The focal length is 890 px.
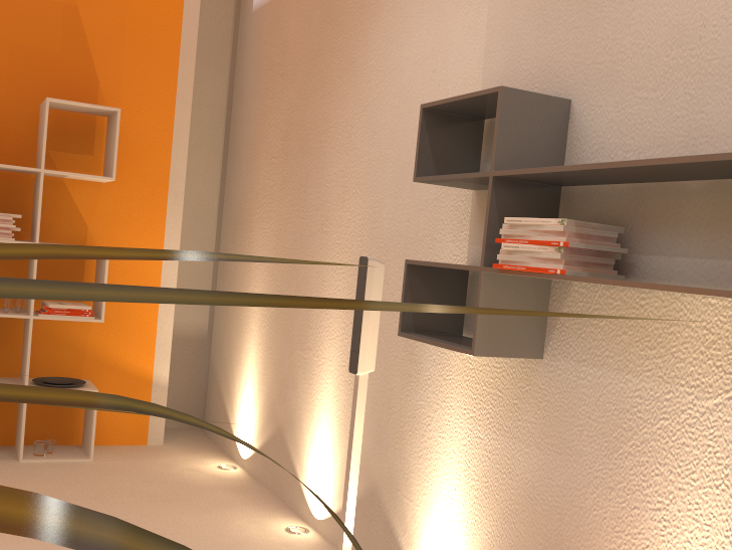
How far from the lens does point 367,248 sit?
3918mm

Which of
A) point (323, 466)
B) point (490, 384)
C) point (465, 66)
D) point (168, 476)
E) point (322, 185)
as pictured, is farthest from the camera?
point (168, 476)

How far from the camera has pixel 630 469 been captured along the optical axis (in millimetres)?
2349

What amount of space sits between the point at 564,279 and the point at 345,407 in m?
1.92

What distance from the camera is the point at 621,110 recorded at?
250cm

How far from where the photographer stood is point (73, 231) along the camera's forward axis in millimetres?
5302

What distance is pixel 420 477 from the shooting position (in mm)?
3342

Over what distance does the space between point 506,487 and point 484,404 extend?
0.29 metres

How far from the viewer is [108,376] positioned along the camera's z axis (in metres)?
5.44

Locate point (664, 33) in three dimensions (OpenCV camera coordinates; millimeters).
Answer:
(786, -634, 2378)

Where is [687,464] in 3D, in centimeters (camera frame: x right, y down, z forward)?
(79, 46, 217)

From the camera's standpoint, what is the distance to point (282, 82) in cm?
509

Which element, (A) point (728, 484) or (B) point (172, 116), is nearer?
(A) point (728, 484)

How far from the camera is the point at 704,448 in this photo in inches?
83.9

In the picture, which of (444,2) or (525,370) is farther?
(444,2)

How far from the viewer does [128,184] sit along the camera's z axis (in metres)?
5.42

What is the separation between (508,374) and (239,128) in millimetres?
3421

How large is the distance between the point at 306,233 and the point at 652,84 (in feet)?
8.03

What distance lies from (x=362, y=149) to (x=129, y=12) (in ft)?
7.13

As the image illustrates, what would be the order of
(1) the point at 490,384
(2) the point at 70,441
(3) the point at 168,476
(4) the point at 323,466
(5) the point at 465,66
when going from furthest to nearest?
(2) the point at 70,441
(3) the point at 168,476
(4) the point at 323,466
(5) the point at 465,66
(1) the point at 490,384

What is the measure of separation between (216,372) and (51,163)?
1674mm

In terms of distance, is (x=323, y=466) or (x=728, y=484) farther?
(x=323, y=466)

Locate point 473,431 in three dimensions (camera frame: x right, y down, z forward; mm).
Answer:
(368, 537, 3038)
